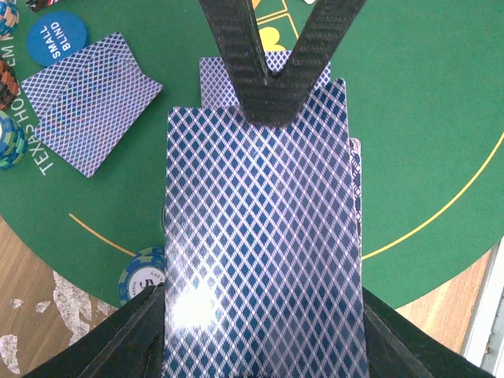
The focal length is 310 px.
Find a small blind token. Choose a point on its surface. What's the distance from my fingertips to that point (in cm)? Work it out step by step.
Where the fingertips would meet: pixel (253, 303), depth: about 9.5 cm
Small blind token: pixel (58, 35), depth: about 23.9 cm
Ahead = object depth - fingertip depth = 23.9 - 9.5 = 14.4 cm
Right of the fingertips: about -15.1 cm
Down from the fingertips: about -15.7 cm
Distance = sqrt(ahead^2 + right^2 + down^2) = sqrt(14.4^2 + (-15.1)^2 + (-15.7)^2) = 26.1 cm
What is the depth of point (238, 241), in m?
0.087
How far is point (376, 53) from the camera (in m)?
0.223
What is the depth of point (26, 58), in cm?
24.2
